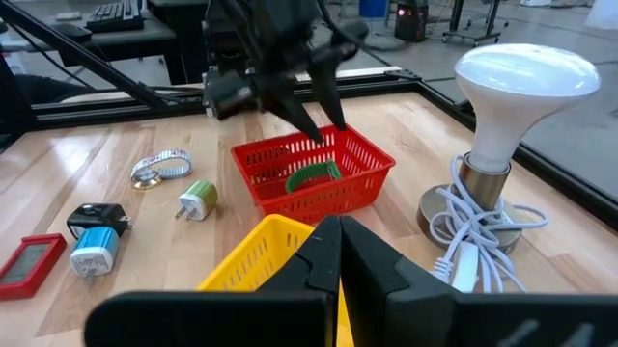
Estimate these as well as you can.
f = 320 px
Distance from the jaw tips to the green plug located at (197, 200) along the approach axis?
approximately 20.3 centimetres

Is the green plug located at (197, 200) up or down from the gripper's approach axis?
down

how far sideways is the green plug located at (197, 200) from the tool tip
12.9 centimetres left

